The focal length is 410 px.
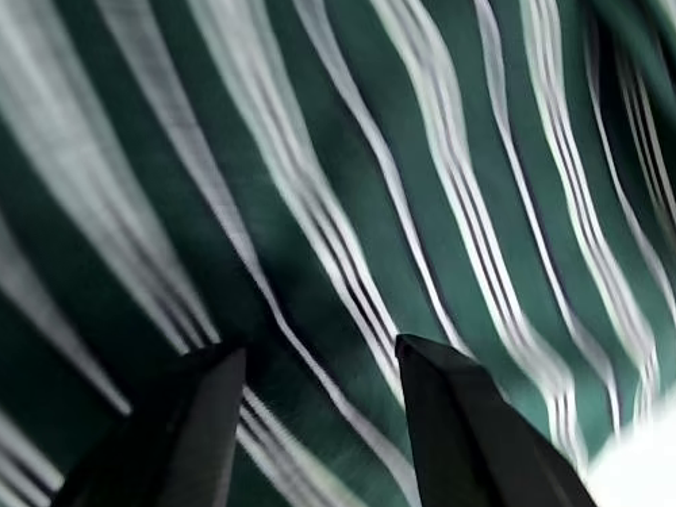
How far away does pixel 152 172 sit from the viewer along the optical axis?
95 mm

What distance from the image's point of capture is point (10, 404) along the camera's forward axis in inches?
3.57

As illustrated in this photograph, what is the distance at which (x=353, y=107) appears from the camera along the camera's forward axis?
112 millimetres

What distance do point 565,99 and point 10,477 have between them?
192mm

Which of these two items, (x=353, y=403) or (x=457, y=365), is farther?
(x=353, y=403)

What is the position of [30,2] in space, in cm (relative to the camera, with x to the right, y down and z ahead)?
(-6.5, -5.3, 9.1)

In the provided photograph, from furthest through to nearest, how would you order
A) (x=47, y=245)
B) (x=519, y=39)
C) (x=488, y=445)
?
(x=519, y=39)
(x=47, y=245)
(x=488, y=445)

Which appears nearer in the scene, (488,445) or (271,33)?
(488,445)

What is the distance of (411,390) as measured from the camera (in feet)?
0.275

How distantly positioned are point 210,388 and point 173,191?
0.046 metres

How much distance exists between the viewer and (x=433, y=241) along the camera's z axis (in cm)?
12.3

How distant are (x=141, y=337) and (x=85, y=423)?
21mm

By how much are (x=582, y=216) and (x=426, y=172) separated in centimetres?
6.9

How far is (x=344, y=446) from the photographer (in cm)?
10.5

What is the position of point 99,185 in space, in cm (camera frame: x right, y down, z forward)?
(-5.3, -1.5, 9.3)

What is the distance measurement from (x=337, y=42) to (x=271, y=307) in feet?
0.228

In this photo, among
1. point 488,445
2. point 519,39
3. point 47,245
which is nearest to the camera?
point 488,445

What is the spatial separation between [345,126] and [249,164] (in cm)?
2.8

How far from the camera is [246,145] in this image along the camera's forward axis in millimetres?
101

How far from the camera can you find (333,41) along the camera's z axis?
11.0 cm

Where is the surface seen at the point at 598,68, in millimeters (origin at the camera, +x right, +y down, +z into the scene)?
(92, -65, 153)

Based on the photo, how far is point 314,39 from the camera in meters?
0.108
